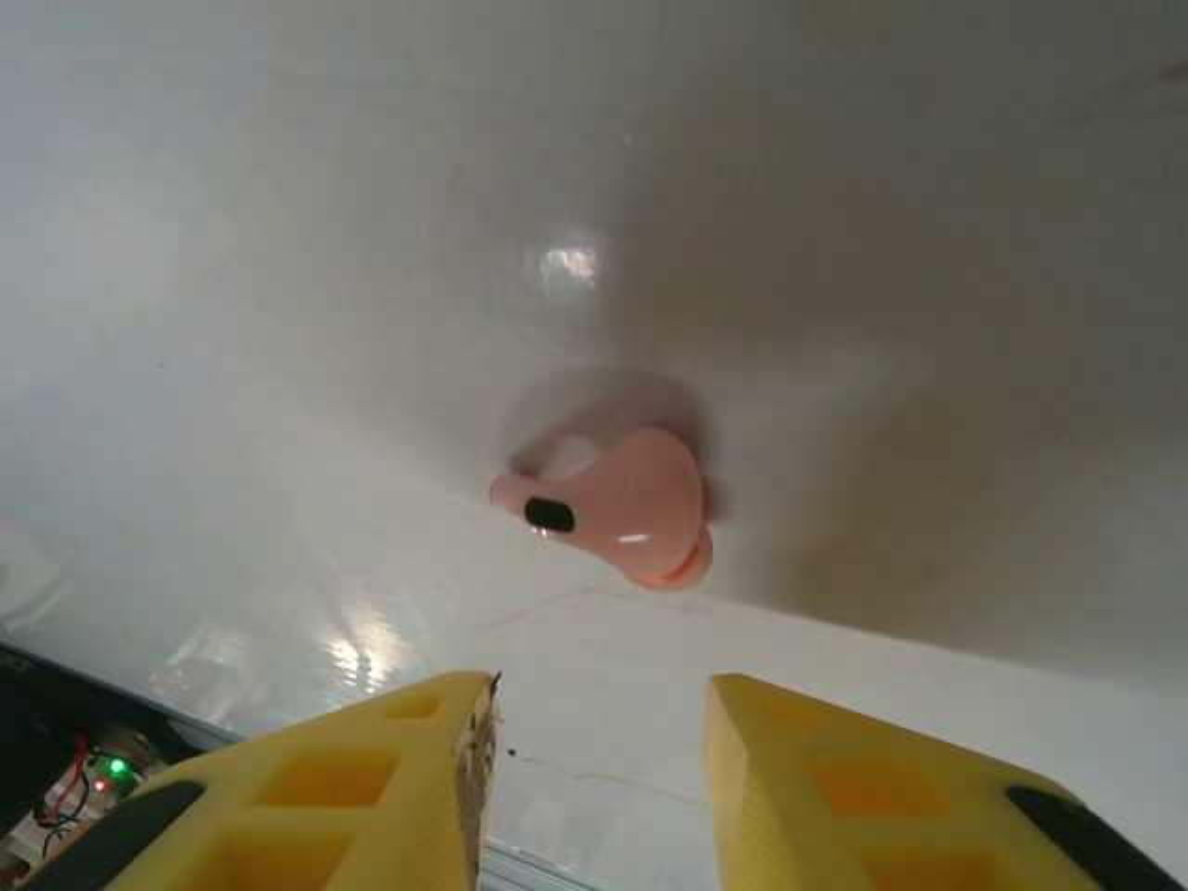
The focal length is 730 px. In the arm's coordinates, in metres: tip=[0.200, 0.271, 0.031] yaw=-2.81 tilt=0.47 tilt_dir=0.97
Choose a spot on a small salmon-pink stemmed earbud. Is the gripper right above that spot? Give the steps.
Small salmon-pink stemmed earbud: at (628, 509)
Where the gripper would land: (653, 586)
Gap right in the picture ≈ -0.001 m
Gap up in the picture ≈ 0.029 m
Picture right, in the arm's axes = (cos(yaw), sin(yaw)) = (cos(-2.81), sin(-2.81)) = (-0.946, -0.326)
Picture up, in the arm's axes = (-sin(yaw), cos(yaw)) = (0.326, -0.946)
Move = gap right × picture right + gap up × picture up = -0.001 × (-0.946, -0.326) + 0.029 × (0.326, -0.946) = (0.010, -0.027) m
Target = tip + move = (0.200, 0.271) + (0.010, -0.027) = (0.210, 0.244) m
Distance to move = √(0.010² + (-0.027)²) = 0.029 m
Lined up (within 0.02 m)? 0.029 ≥ 0.02, so no
